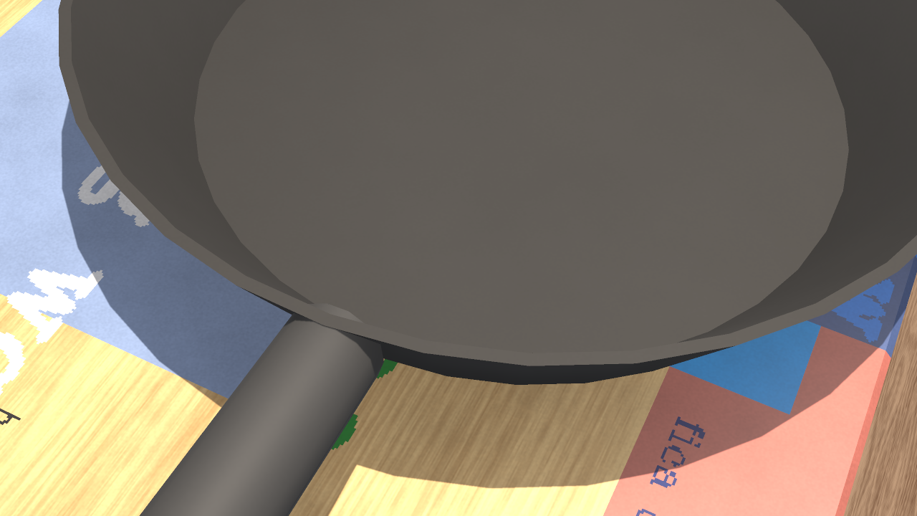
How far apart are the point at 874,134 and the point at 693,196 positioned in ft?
0.175

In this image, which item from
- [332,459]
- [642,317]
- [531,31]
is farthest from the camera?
[531,31]

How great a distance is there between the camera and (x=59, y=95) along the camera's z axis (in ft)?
1.084

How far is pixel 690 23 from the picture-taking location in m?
0.351

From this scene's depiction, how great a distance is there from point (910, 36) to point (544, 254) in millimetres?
121

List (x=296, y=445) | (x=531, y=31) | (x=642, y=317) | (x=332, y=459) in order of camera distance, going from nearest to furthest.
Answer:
1. (x=296, y=445)
2. (x=332, y=459)
3. (x=642, y=317)
4. (x=531, y=31)

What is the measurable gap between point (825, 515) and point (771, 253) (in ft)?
0.234

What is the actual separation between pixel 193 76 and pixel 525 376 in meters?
0.143

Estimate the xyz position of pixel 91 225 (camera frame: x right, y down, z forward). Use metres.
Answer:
(-0.097, -0.009, 0.300)

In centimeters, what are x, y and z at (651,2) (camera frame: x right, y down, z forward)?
(6.0, -8.0, 35.6)

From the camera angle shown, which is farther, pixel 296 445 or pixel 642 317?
pixel 642 317

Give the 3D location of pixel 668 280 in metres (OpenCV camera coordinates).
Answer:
(0.053, 0.006, 0.288)

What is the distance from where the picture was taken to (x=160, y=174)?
27.7cm

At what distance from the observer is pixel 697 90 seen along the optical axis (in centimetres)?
33.2

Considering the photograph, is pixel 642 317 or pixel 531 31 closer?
pixel 642 317

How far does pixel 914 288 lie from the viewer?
4.286 feet

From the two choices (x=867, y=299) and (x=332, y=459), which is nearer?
(x=332, y=459)

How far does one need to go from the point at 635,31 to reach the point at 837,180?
7.8 cm

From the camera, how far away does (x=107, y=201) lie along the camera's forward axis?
306 mm

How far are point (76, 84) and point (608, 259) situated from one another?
0.448 ft

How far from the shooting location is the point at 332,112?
1.059 ft

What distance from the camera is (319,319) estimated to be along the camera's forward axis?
0.228 meters

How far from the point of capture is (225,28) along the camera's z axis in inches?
13.55
